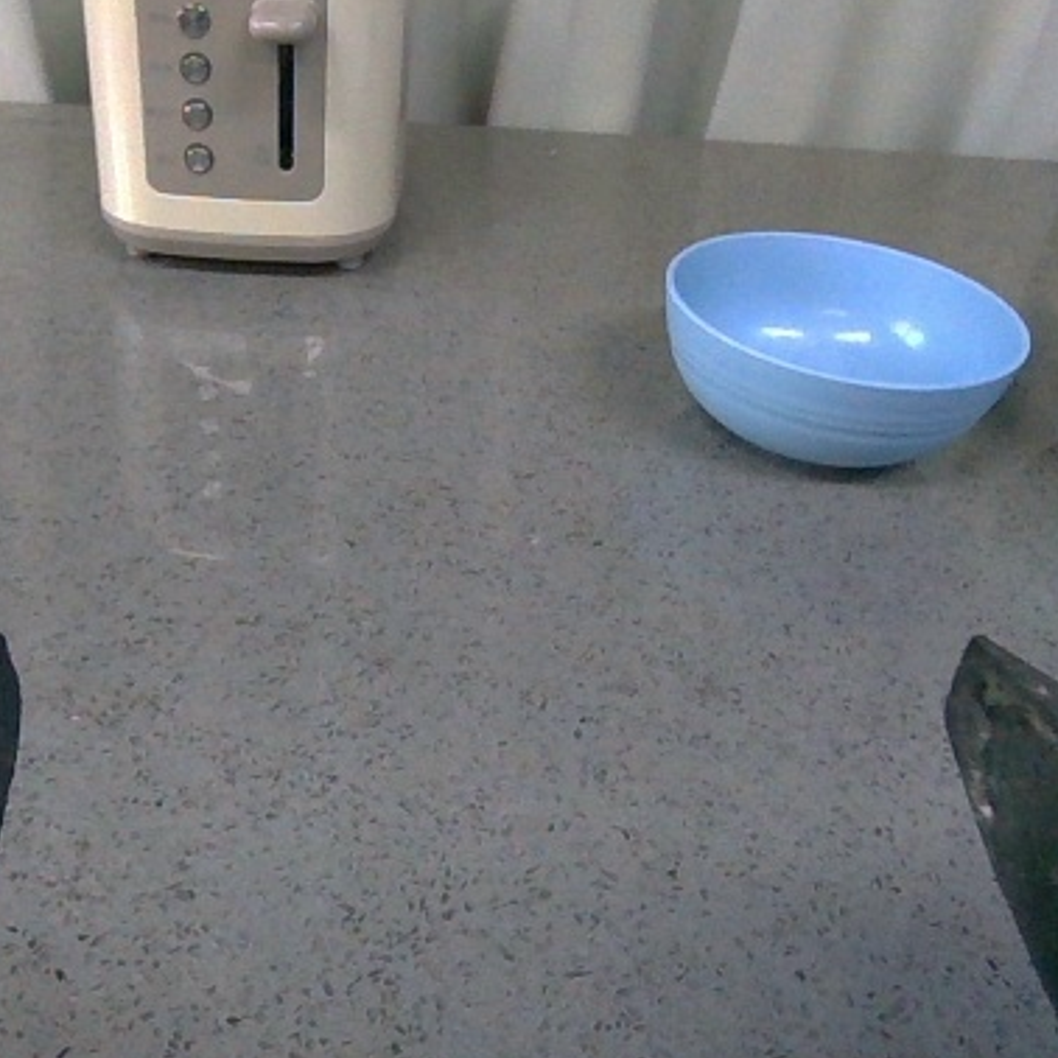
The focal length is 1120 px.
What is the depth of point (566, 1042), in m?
0.23
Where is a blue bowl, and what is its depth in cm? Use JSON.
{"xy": [846, 354], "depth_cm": 47.3}
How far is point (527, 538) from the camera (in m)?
0.38
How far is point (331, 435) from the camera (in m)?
0.44
